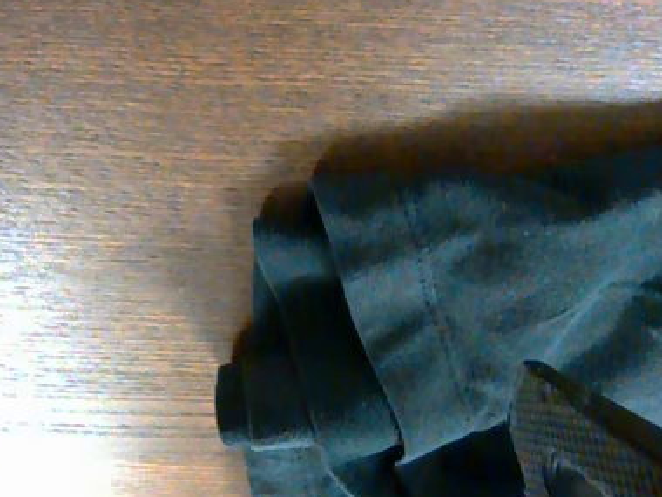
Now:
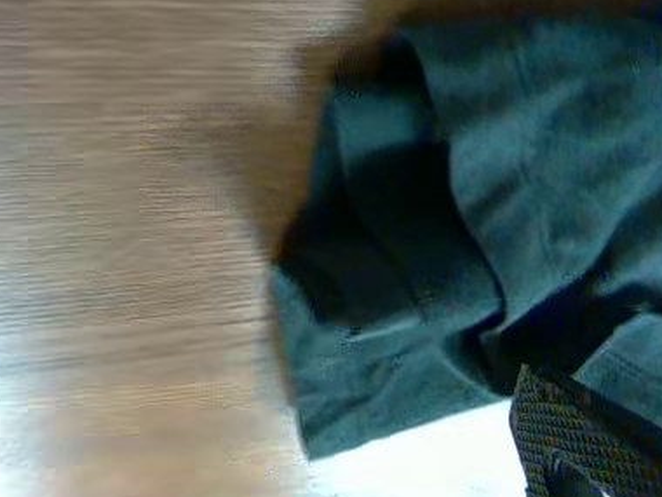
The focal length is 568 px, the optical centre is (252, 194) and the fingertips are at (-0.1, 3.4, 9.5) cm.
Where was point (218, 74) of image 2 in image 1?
[163, 205]
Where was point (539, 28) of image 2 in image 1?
[433, 186]
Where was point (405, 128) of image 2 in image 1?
[315, 264]
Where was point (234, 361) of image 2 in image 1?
[201, 451]
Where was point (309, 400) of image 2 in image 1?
out of view
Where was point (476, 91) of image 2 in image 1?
[368, 240]
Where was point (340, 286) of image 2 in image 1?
[245, 398]
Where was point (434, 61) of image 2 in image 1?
[330, 211]
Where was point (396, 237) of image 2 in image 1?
[303, 360]
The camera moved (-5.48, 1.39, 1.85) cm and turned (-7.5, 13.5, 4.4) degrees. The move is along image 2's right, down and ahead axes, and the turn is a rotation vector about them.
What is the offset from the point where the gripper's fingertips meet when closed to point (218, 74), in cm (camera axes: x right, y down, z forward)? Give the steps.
Same point in image 1: (163, 205)
Lens distortion: small
With the camera's turn undone = (163, 205) rotated by (7.5, -13.5, -4.4) degrees = (15, 141)
Parallax in x = 15 - 218 = -203 px
Pixels from centre = 15 - 252 = -237 px
Depth = (focal length × move right - pixels from centre × move ahead) / parallax = (568 × (-5.48) - (-237) × 1.85) / (-203) = (-3112.64 - (-438.45)) / (-203) = -2674.19 / (-203) = 13.2 cm
Right of the camera = (x - centre x) × depth / focal length = (218 - 252) × 13.2 / 568 = -0.8 cm
Down from the camera = (y - centre y) × depth / focal length = (74 - 194) × 13.2 / 568 = -2.8 cm
From the fingertips = (right, down, depth) - fingertips = (-0.8, -2.8, 13.2) - (-0.1, 3.4, 9.5) = (-0.7, -6.2, 3.7) cm
Between the fingers? no
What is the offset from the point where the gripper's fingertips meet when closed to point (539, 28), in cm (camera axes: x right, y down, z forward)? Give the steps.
Same point in image 1: (433, 186)
Lens distortion: small
With the camera's turn undone = (433, 186) rotated by (7.5, -13.5, -4.4) degrees = (291, 104)
Parallax in x = 291 - 539 = -248 px
Pixels from centre = 291 - 252 = 39 px
Depth = (focal length × move right - pixels from centre × move ahead) / parallax = (568 × (-5.48) - 39 × 1.85) / (-248) = (-3112.64 - 72.15) / (-248) = -3184.79 / (-248) = 12.8 cm
Right of the camera = (x - centre x) × depth / focal length = (539 - 252) × 12.8 / 568 = 6.5 cm
Down from the camera = (y - centre y) × depth / focal length = (28 - 194) × 12.8 / 568 = -3.7 cm
From the fingertips = (right, down, depth) - fingertips = (6.5, -3.7, 12.8) - (-0.1, 3.4, 9.5) = (6.6, -7.1, 3.3) cm
Between the fingers? no
